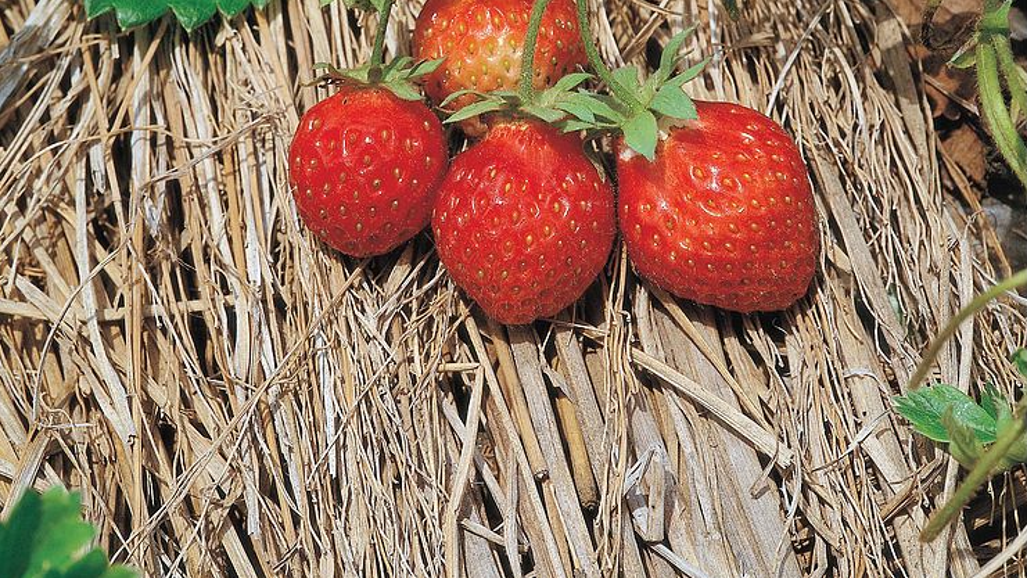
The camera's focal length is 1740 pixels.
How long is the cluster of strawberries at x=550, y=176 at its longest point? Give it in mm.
94
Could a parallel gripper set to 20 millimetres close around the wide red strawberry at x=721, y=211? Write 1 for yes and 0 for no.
0
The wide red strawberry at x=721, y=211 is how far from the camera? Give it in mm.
305
